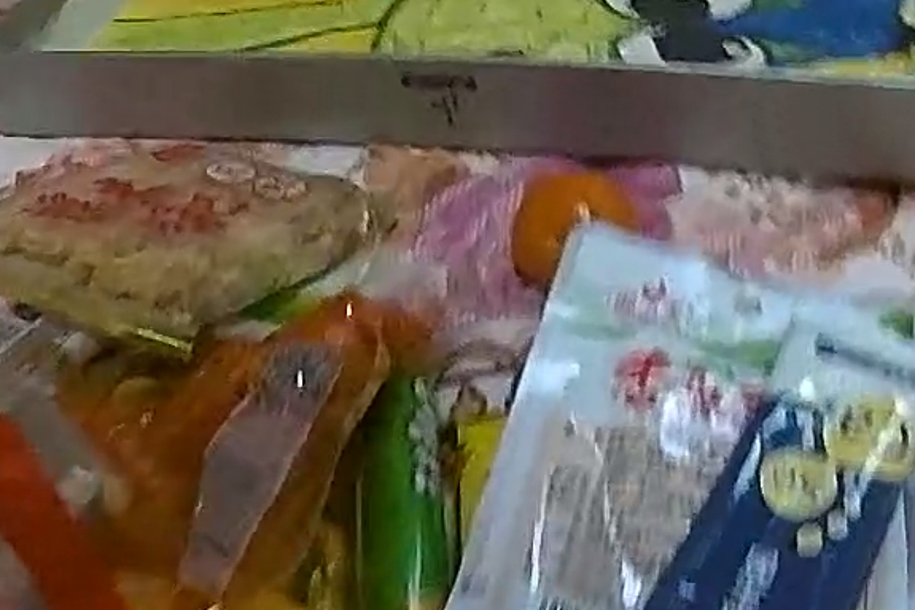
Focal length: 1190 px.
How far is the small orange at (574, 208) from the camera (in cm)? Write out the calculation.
True span ≈ 3.4 cm
Opposite edges: (511, 252), (614, 182)
Apparent span = √((614 - 511)² + (252 - 182)²) = 125 px
Depth = focal length × true span / apparent span = 1190 × 3.4 / 125 = 32.4 cm
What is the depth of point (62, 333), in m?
0.29
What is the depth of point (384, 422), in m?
0.27
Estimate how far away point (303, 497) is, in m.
0.24
